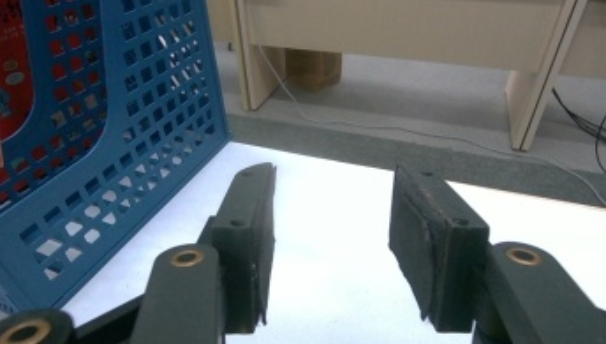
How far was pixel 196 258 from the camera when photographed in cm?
6.9

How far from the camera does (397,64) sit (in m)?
2.261

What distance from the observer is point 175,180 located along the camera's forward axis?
1.215 feet

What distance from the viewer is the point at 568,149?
154.5 cm

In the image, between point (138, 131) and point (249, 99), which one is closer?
point (138, 131)

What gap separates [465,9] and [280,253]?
1305 millimetres

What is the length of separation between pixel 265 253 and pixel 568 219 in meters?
0.347

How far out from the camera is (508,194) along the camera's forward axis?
1.190 feet

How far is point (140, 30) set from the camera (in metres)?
0.292

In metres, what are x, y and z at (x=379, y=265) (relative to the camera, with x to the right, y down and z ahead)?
(0.060, 0.073, 0.301)

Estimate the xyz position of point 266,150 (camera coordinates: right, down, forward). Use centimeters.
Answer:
(-4.1, -2.4, 43.1)

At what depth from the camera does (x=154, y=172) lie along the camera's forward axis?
0.340 m

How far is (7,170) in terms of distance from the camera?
0.993ft

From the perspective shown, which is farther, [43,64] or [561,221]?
[561,221]

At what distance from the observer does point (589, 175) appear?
1.409m

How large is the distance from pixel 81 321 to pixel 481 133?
1698 millimetres

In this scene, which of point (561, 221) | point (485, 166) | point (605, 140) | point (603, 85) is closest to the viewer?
point (561, 221)

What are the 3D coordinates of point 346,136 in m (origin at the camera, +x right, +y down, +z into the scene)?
(0.186, -0.153, 1.668)

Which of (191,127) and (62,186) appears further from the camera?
(191,127)

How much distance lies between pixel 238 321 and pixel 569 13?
1521 millimetres

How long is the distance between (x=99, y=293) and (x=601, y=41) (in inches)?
61.05

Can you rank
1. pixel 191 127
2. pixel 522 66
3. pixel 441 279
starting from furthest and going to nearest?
pixel 522 66, pixel 191 127, pixel 441 279

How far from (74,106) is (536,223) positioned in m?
0.423
